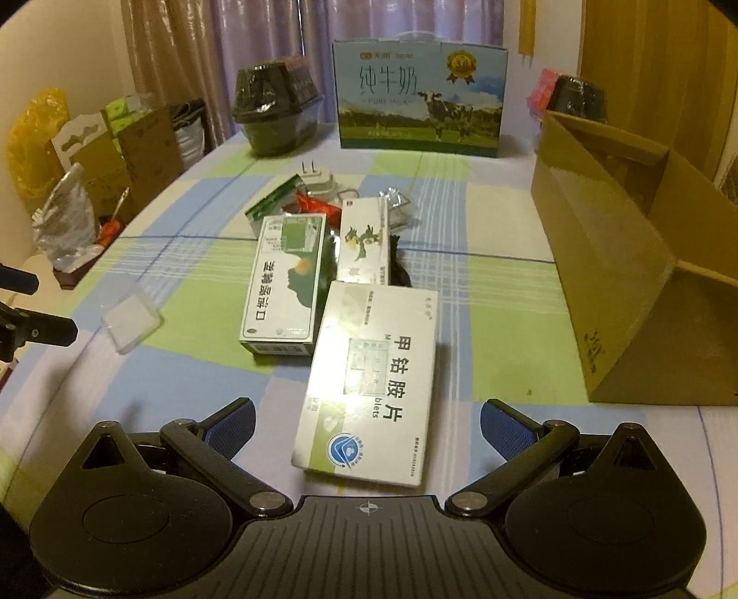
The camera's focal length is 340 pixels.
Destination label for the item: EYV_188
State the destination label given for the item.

The destination label is EYV_188.

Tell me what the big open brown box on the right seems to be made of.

It seems to be made of cardboard.

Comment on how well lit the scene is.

The scene is evenly and fairly brightly lit, so the objects on the table are easy to make out.

The slim white box seen at column 365, row 242 from the green-and-white box seen at column 286, row 286, distance?

In the real scene, the slim white box seen at column 365, row 242 and the green-and-white box seen at column 286, row 286 are separated by 0.069 metres, point to point.

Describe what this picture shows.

A black gripper faces several small boxes on a table with a checked cloth, with a cardboard box and other items around them.

